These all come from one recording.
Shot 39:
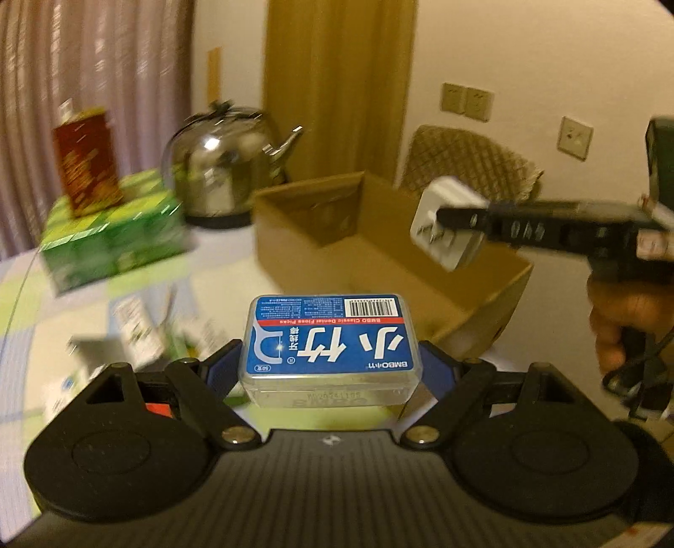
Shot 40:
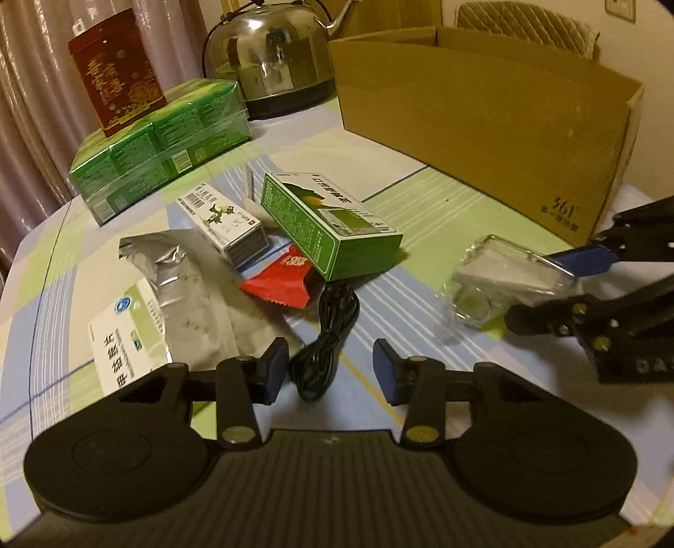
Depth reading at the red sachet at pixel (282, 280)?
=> 0.200 m
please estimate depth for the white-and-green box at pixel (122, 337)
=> 0.188 m
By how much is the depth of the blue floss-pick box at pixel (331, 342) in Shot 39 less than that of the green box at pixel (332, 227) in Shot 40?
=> 0.053 m
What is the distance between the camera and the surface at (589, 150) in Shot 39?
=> 0.518 m
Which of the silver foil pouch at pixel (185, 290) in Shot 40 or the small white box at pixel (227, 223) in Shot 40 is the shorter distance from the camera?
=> the silver foil pouch
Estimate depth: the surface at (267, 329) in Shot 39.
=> 0.143 m
